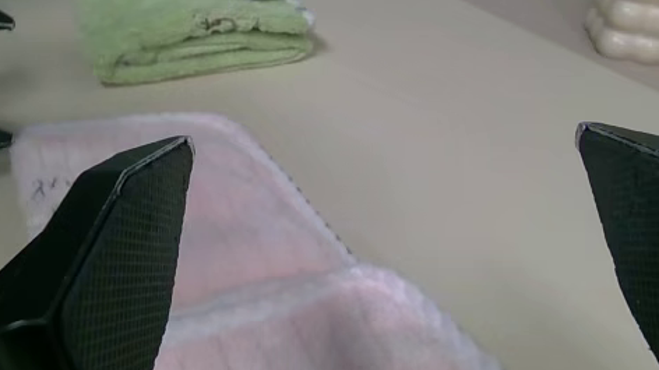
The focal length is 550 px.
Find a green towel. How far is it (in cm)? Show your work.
Pixel: (154, 23)
Edges: (82, 32), (296, 3)
Apparent span = √((296 - 82)² + (32 - 3)²) = 216 px
Physical span ≈ 15.8 cm
Distance from the camera = focal length × physical span / apparent span = 550 × 15.8 / 216 = 40.2 cm
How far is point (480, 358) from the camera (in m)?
0.21
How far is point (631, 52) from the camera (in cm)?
50.6
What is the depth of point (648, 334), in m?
0.08
